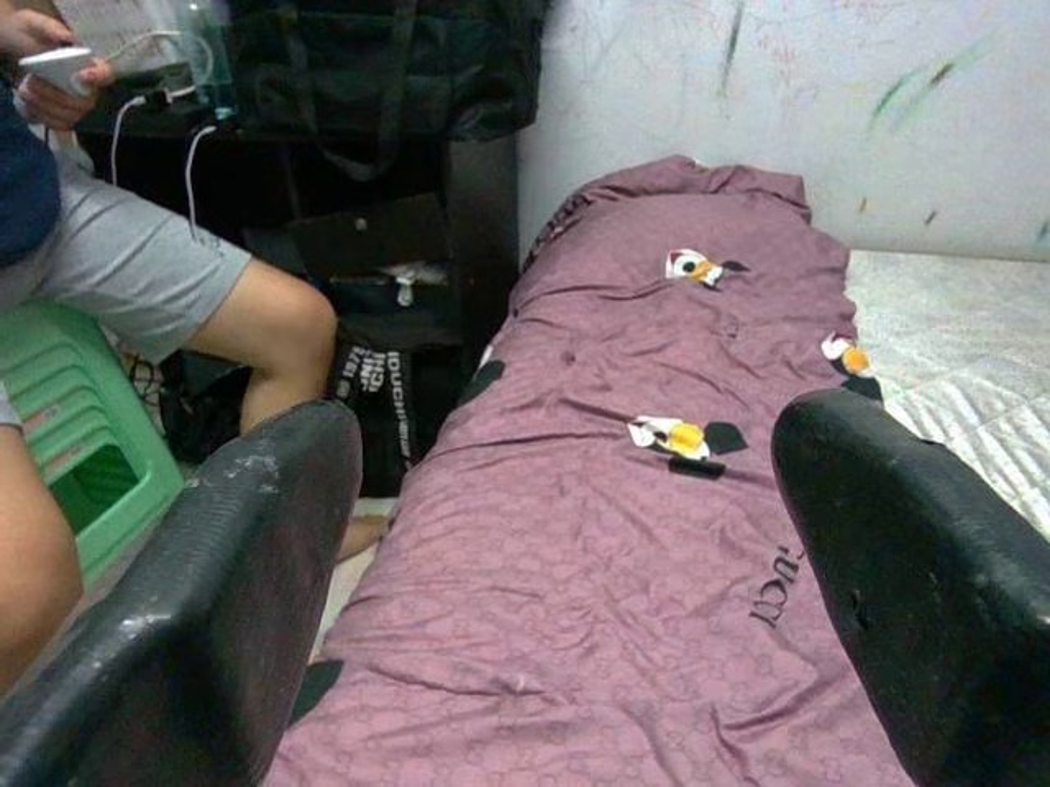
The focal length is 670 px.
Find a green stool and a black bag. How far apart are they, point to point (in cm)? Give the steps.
Green stool: at (110, 474), depth ≈ 86.0 cm
Black bag: at (381, 72), depth ≈ 94.3 cm
Offset across the image ≈ 65.2 cm
Depth offset = 94.3 - 86.0 = 8.3 cm
Straight-line distance = √(offset across the image² + depth offset²) = √(65.2² + 8.3²) = 65.7 cm
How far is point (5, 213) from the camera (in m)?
0.655
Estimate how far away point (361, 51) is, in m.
0.941
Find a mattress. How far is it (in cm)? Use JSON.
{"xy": [954, 328], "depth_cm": 96.8}
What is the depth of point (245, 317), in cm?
86.2
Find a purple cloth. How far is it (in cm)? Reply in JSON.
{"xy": [575, 614], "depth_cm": 53.4}
